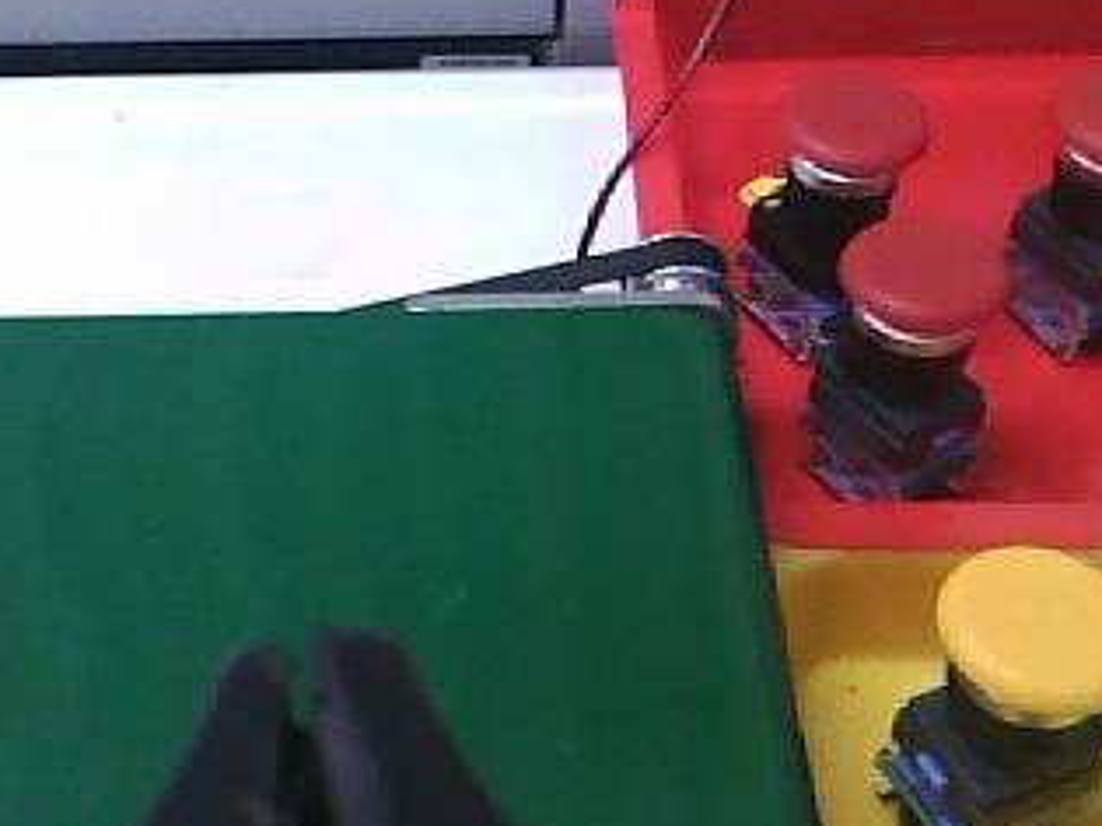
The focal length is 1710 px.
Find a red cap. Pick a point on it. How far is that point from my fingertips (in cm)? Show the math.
Where the fingertips would meet: pixel (326, 774), depth ≈ 11.7 cm
Red cap: pixel (851, 120), depth ≈ 44.2 cm
Forward = object depth - fingertip depth = 44.2 - 11.7 = 32.5 cm
Right of the fingertips ≈ 13.7 cm
Down from the fingertips ≈ -8.0 cm
Total distance = sqrt(forward^2 + right^2 + down^2) = sqrt(32.5^2 + 13.7^2 + (-8.0)^2) = 36.2 cm
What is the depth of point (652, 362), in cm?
39.7
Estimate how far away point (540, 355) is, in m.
0.402
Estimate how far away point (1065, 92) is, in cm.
44.5
